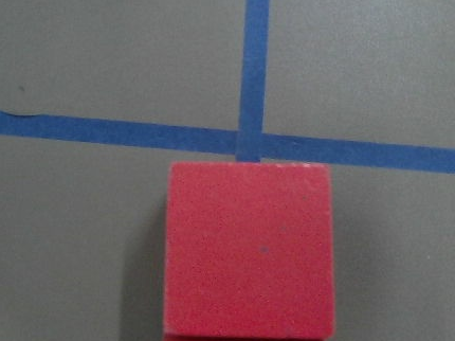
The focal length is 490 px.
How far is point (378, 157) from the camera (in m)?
0.198
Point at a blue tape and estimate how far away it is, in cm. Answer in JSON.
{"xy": [256, 25], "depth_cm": 20.8}
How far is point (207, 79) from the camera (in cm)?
20.5
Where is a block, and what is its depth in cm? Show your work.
Pixel: (249, 229)
Edge pixels: (248, 337), (251, 163)
Size in pixels = √((251 − 248)² + (337 − 163)²) = 174 px
Real size ≈ 5.2 cm
Distance from the camera = focal length × real size / size in pixels = 490 × 5.2 / 174 = 14.6 cm
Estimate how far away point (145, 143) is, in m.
0.201
